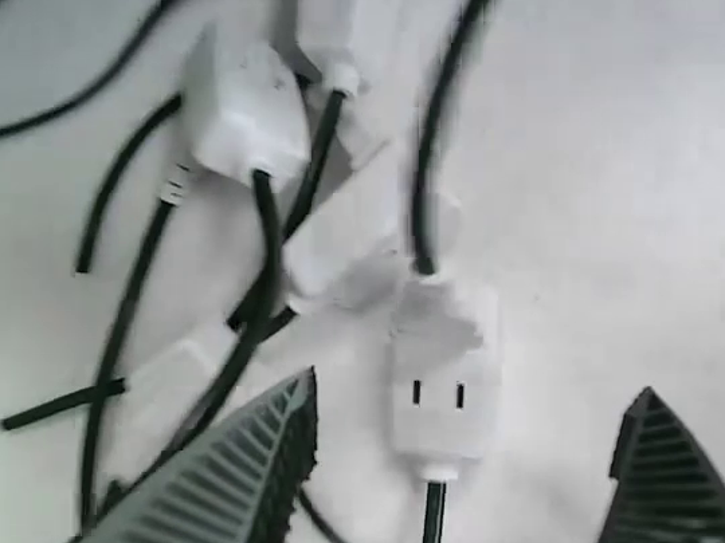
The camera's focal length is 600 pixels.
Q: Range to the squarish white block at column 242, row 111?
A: 15.2 cm
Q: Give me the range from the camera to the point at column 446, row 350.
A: 16.7 cm
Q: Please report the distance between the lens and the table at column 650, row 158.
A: 17.4 cm
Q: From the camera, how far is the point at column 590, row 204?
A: 17.7 cm
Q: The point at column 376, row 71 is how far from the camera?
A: 18.5 cm
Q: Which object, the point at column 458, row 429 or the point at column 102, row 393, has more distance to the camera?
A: the point at column 102, row 393
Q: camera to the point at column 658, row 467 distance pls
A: 9.4 cm
